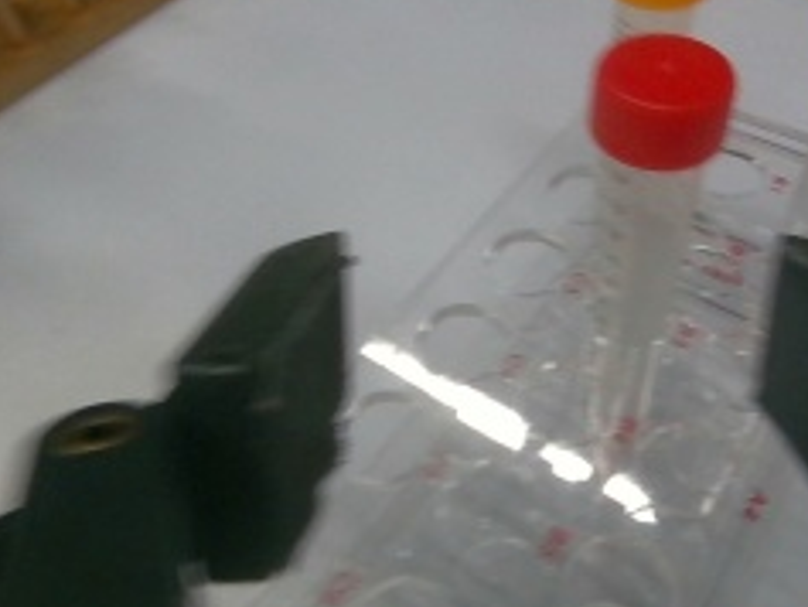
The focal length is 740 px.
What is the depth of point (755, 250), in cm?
15.5
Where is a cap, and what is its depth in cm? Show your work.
Location: (663, 76)
Edges: (594, 102), (731, 102)
Apparent size = 731 − 594 = 137 px
Physical size ≈ 1.9 cm
Distance from the camera = focal length × physical size / apparent size = 740 × 1.9 / 137 = 10.3 cm
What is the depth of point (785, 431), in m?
0.092
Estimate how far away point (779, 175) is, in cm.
16.6
